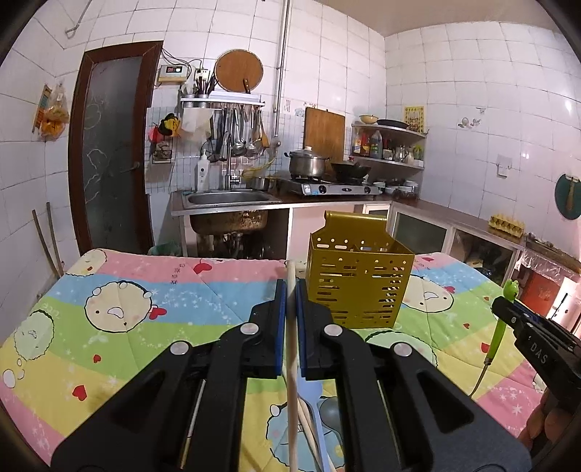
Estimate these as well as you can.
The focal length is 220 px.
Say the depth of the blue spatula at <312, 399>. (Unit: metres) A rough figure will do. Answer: 0.20
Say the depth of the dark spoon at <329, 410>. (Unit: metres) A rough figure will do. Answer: 0.18
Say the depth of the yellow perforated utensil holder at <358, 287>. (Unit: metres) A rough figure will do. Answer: 0.30
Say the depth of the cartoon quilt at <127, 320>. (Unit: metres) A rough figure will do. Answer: 0.26
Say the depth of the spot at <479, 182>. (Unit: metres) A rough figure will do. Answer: 1.37
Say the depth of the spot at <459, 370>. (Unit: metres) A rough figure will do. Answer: 0.20
